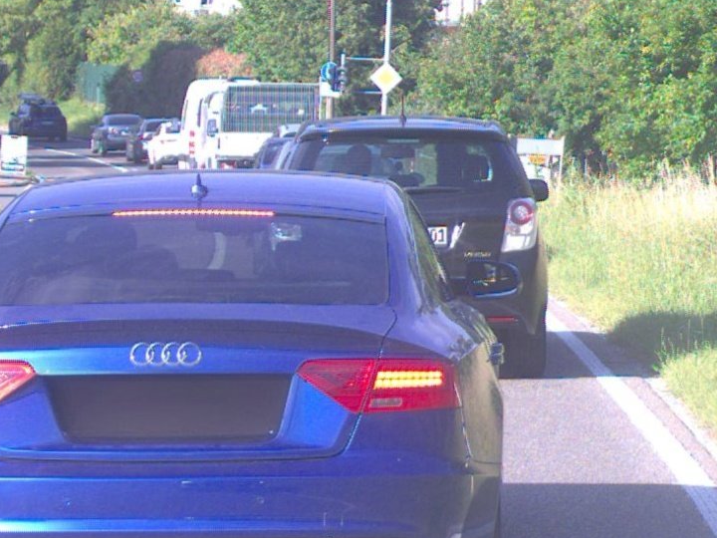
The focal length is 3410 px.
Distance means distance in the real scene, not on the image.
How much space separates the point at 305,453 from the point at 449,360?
1.51 feet

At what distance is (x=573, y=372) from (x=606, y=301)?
796cm

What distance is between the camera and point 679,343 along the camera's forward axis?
23204 mm

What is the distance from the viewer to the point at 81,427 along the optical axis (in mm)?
8845

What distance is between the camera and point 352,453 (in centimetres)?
903

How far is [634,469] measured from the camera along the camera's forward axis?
15.3 metres

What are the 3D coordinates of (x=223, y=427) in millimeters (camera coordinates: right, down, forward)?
(-355, 417, 9085)

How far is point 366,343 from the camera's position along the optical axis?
29.7 ft

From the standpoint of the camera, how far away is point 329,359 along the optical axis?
9.04 metres

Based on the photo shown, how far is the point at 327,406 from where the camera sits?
29.7 feet

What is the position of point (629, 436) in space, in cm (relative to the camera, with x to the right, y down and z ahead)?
(135, 83, 1694)

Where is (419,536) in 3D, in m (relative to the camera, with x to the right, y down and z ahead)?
(0.16, 0.70, 9.00)

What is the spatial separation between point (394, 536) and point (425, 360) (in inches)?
19.0

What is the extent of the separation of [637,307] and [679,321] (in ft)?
7.75

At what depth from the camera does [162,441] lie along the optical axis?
361 inches

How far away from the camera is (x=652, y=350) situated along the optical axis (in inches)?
941

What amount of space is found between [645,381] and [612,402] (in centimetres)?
161

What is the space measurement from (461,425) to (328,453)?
1.22 feet
